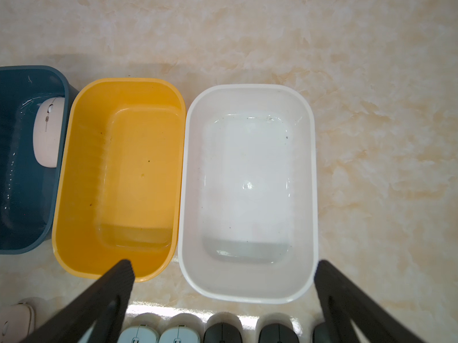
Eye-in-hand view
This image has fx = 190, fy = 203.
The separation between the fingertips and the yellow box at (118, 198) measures 27.1 centimeters.
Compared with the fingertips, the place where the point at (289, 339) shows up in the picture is lower.
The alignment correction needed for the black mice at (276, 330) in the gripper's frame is 7.0 centimeters to the right and 21.1 centimeters down.
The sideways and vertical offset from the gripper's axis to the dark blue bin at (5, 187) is 36.3 centimeters to the left and 8.6 centimeters down.
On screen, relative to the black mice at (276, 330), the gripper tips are higher.
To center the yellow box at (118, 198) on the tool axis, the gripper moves 17.1 centimeters to the left and 9.4 centimeters down.
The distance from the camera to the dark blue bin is 31.8 centimeters.
